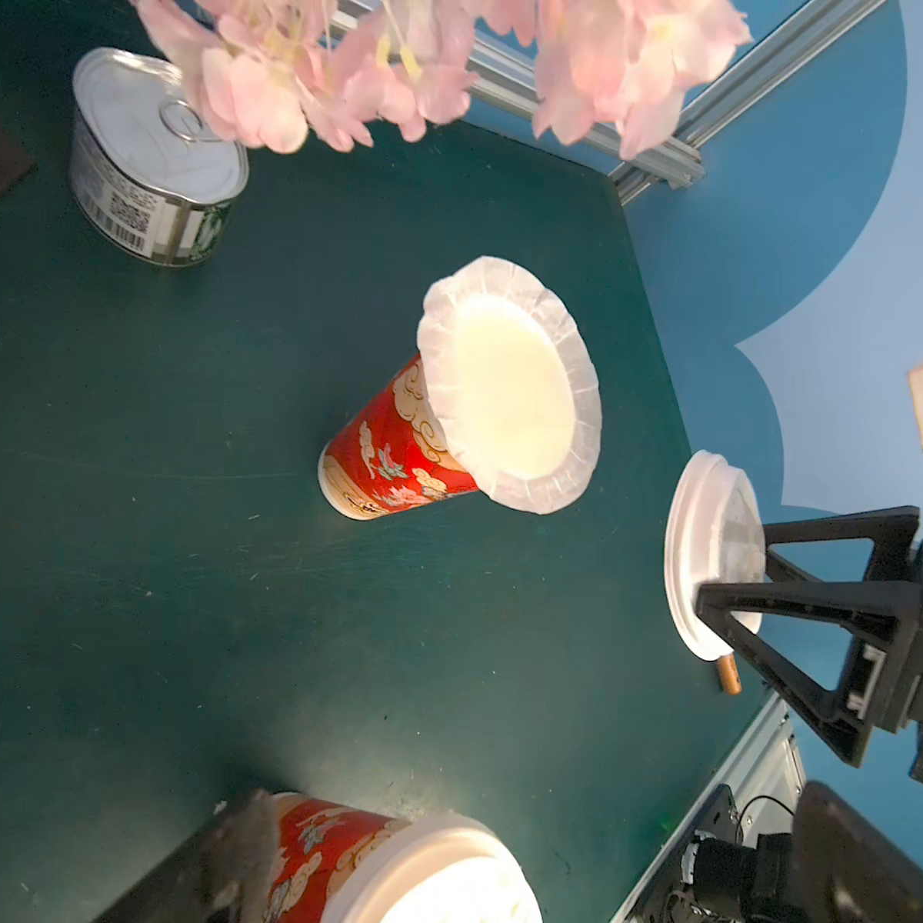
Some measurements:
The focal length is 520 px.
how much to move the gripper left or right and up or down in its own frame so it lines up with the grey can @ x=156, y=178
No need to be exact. left by 19 cm, up by 10 cm
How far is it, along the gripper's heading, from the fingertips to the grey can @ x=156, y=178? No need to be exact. 24 cm
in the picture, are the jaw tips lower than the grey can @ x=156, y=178 yes
